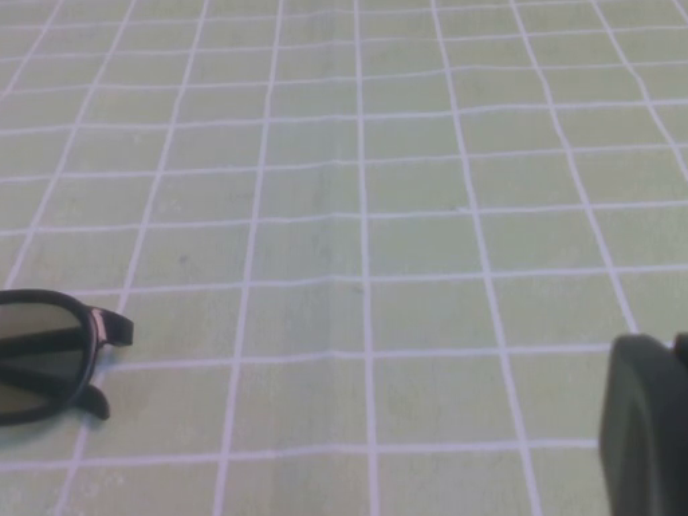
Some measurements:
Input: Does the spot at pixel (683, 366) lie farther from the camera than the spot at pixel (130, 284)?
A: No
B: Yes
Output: A
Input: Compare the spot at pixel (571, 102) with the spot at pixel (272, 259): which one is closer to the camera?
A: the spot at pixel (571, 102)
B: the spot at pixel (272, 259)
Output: B
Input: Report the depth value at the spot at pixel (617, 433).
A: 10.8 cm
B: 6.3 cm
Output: A
